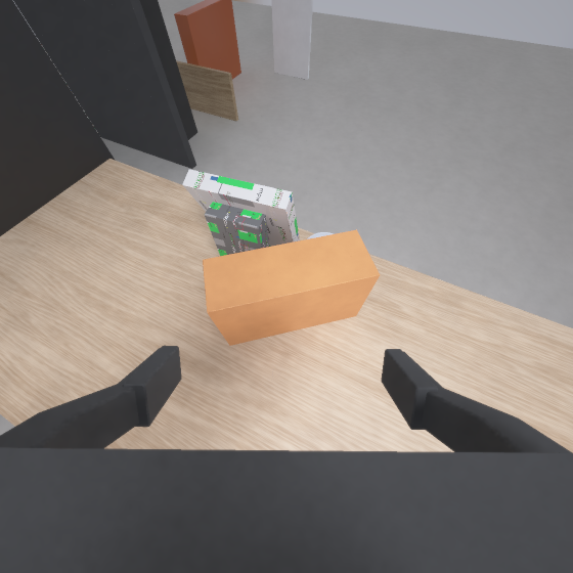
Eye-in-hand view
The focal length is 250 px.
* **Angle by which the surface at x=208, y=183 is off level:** 19°
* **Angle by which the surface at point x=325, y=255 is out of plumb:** 90°
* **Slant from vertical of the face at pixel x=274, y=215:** 19°
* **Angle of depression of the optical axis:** 60°
